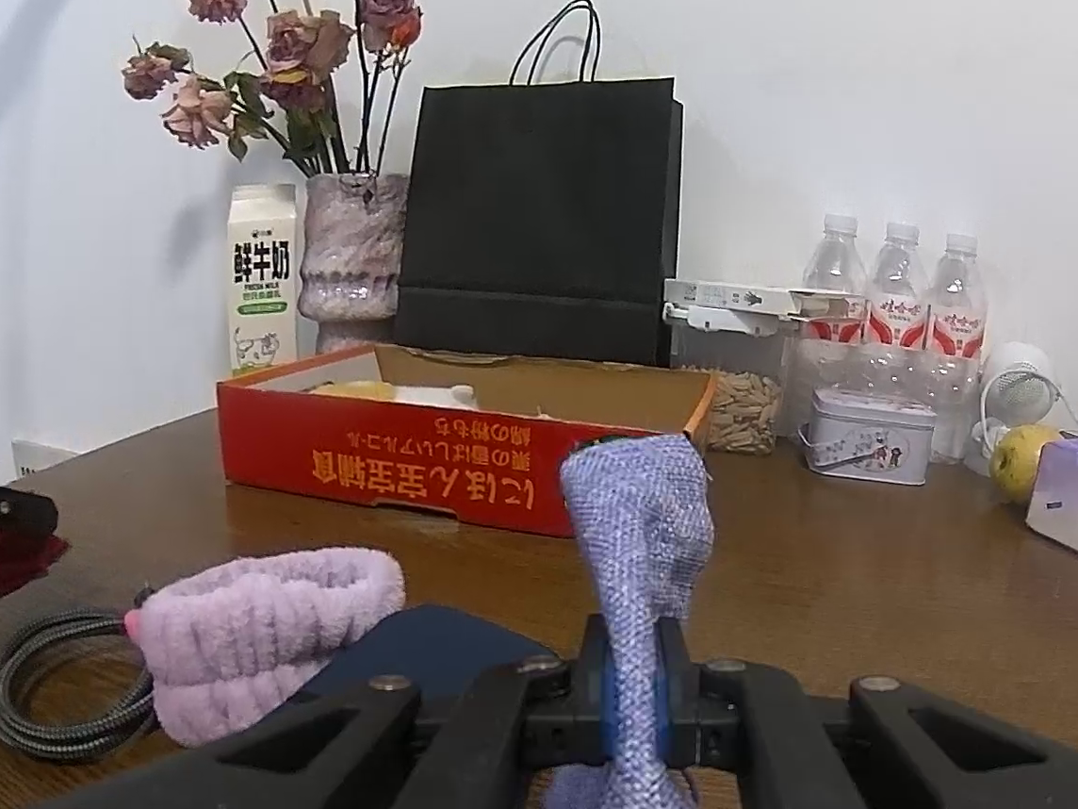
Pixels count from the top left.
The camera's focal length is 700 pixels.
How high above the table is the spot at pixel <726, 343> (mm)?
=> 93 mm.
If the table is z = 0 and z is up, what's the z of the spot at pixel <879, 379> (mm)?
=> 72 mm.
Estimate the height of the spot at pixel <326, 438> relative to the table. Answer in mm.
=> 44 mm.
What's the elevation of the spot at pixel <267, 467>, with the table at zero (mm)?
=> 18 mm.
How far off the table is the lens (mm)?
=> 161 mm.
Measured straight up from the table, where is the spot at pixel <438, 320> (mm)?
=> 95 mm.
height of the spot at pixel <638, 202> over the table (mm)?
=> 208 mm.
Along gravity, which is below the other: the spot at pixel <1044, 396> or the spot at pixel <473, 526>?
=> The spot at pixel <473, 526>.
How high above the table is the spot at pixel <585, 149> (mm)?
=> 254 mm.
